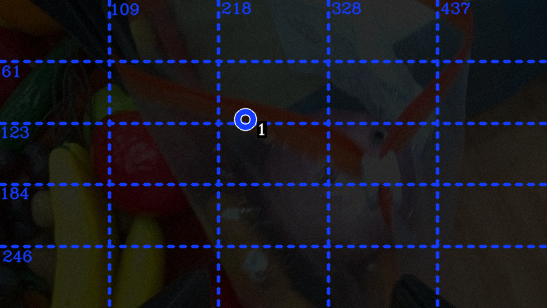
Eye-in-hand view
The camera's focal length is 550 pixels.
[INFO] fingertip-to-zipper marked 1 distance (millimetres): 68
